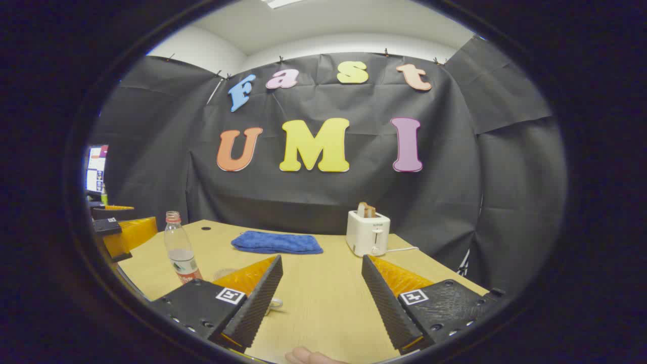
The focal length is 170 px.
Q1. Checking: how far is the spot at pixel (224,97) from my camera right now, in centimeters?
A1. Approximately 83.2 cm.

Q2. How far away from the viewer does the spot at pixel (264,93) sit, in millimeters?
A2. Approximately 821 mm.

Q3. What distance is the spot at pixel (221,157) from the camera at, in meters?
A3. Approximately 0.844 m.

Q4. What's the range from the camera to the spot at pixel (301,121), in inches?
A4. Approximately 30.4 in.

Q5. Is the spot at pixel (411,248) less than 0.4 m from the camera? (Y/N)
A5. N.

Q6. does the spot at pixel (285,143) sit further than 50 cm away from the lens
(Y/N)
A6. Y.

